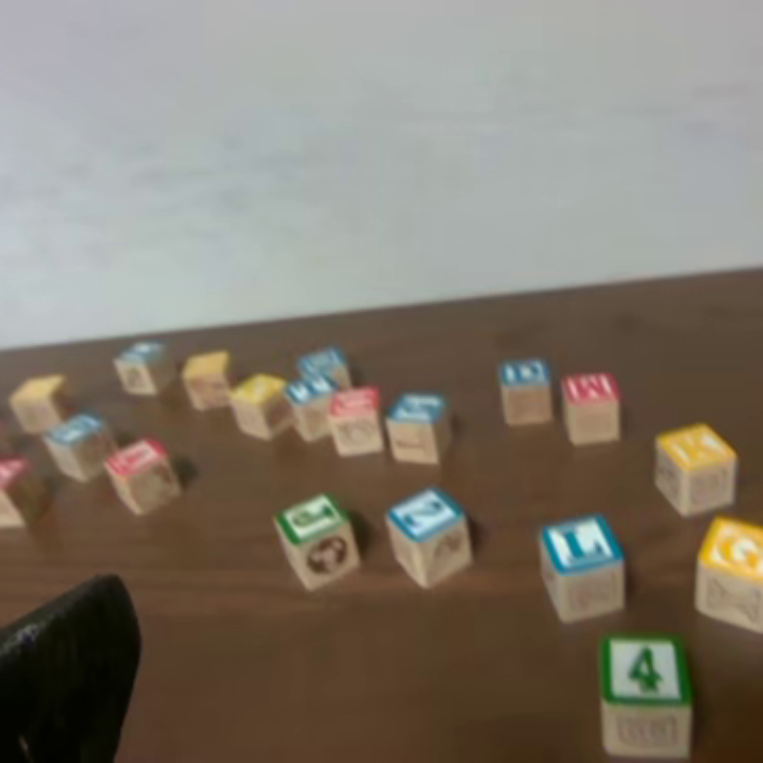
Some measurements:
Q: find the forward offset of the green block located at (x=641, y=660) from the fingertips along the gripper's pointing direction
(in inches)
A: 4 in
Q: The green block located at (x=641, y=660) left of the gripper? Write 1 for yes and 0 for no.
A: 0
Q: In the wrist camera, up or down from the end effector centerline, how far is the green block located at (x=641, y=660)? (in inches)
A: 5 in down
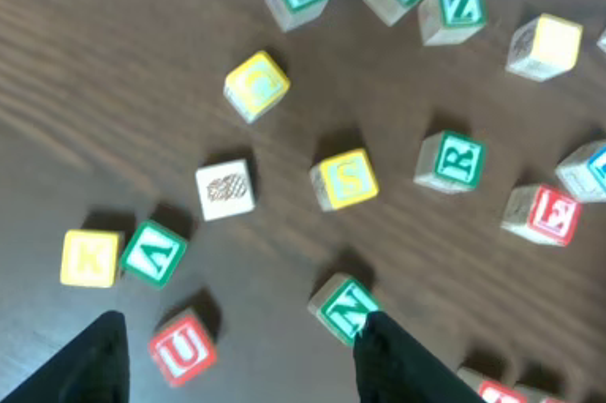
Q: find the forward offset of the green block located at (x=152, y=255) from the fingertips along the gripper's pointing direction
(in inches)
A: 7 in
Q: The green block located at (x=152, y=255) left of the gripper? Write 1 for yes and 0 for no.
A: 1
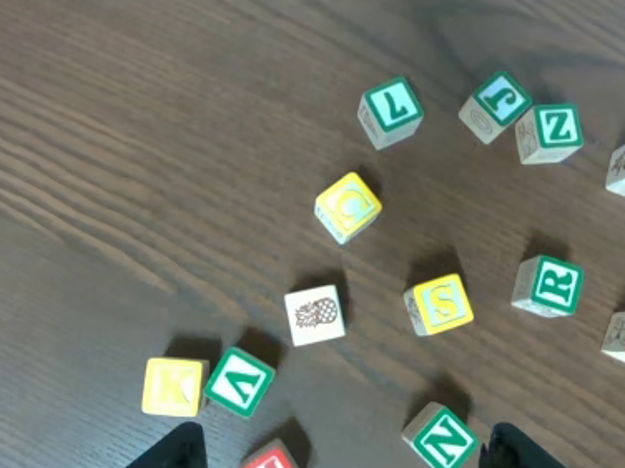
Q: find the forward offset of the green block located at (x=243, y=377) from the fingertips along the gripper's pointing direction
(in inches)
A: 7 in
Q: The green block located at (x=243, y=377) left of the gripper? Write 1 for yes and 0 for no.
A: 1
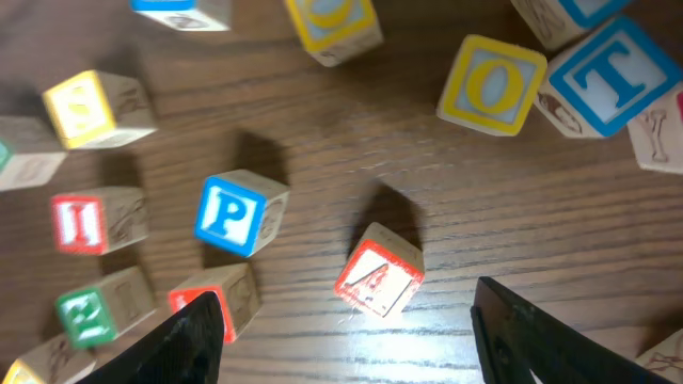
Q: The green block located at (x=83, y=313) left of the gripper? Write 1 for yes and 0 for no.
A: 1
